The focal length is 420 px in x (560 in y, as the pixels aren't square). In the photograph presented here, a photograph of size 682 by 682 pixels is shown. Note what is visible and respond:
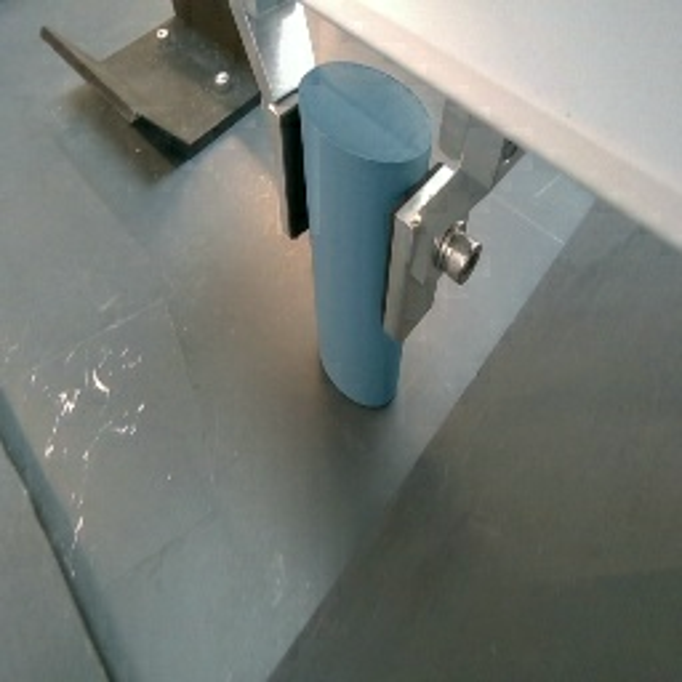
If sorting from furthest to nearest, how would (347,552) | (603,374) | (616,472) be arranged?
(347,552) → (603,374) → (616,472)

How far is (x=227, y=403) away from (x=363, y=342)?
0.074 metres

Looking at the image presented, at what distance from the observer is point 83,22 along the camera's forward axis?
0.358m

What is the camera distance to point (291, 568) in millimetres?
160

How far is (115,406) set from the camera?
0.193 meters

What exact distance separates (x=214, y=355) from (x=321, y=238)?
0.304 feet

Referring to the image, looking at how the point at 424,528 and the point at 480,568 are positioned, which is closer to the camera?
the point at 480,568

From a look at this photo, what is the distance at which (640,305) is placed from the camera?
0.145 m

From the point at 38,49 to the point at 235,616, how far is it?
1.250ft

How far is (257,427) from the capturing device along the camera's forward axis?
186mm

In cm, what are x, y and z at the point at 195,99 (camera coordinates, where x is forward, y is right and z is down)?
(28.8, -9.6, -12.6)

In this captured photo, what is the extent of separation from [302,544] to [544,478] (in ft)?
0.297

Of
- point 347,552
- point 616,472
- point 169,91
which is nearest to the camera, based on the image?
point 616,472

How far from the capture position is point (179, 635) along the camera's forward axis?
0.151 m

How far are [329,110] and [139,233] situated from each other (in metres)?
0.168

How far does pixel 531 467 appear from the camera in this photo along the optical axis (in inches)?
4.99

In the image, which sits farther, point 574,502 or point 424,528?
point 424,528

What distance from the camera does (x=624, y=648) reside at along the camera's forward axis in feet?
0.263

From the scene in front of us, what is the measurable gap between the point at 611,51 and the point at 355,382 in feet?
0.409

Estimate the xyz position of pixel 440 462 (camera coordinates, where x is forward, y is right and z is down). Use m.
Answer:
(0.158, 0.041, 0.035)

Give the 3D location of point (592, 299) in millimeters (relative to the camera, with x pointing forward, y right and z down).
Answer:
(165, 104, -12)

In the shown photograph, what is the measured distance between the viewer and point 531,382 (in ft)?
0.508

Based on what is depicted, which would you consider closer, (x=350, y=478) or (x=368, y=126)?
(x=368, y=126)
